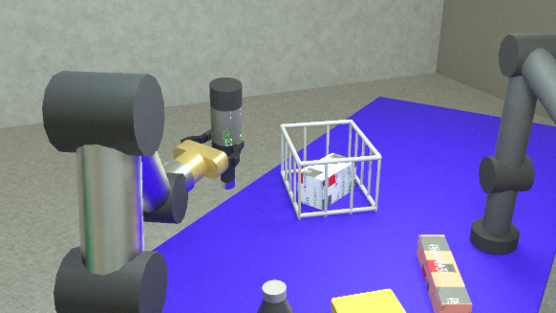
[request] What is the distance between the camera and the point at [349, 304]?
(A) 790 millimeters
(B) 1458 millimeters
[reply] A
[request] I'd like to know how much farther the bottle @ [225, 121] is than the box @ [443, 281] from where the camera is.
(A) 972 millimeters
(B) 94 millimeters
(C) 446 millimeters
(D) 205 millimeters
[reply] D
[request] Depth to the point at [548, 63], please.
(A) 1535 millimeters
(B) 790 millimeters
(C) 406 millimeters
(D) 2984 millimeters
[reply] B
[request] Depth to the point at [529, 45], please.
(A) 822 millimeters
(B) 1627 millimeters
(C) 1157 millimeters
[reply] A
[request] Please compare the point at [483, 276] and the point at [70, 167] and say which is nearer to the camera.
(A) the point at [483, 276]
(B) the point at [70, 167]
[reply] A
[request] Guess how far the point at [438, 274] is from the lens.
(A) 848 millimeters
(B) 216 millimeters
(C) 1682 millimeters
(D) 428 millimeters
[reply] A
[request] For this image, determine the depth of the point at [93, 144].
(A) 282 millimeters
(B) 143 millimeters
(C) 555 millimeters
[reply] C
